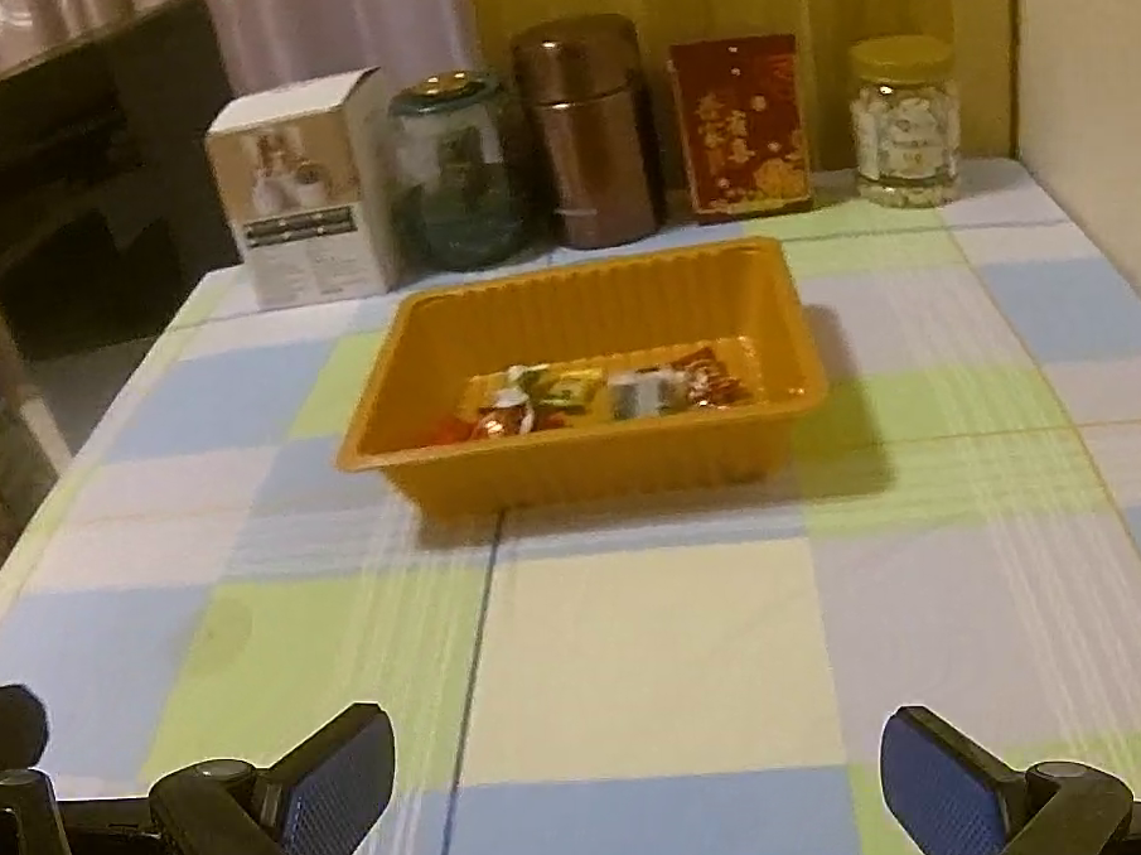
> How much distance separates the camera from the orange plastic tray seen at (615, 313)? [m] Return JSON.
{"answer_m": 0.66}
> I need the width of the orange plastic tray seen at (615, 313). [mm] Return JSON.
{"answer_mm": 269}
